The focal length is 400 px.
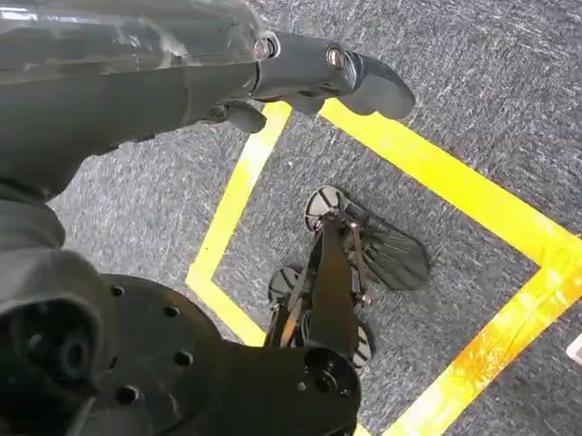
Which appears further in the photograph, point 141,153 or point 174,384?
point 141,153

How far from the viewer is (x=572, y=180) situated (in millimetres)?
394

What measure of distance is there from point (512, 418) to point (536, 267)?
0.184 m

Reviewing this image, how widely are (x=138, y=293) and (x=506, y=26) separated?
446 millimetres

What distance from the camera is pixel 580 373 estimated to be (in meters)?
0.407

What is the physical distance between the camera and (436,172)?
465 millimetres

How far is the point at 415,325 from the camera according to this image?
1.638ft

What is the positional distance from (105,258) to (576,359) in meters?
0.808

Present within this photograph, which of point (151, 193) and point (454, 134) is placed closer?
point (454, 134)

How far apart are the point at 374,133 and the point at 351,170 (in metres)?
0.055

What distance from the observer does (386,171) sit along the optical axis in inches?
19.53

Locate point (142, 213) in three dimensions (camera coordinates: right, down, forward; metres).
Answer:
(-0.278, -0.009, 0.756)

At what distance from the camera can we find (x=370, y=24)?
483mm

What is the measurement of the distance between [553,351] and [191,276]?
55.3 cm

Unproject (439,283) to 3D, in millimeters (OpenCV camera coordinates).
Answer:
(184, 81, 477)

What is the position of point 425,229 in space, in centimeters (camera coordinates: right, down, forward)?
(16.6, 1.4, 47.8)

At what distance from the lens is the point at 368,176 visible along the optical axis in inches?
20.07

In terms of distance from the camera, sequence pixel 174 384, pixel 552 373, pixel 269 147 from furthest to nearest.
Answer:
pixel 269 147 → pixel 552 373 → pixel 174 384

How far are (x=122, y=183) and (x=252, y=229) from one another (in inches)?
12.28

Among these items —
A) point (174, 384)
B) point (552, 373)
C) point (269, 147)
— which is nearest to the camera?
point (174, 384)

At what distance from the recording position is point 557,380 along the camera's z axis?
41.9cm

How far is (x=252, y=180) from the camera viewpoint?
2.011 ft
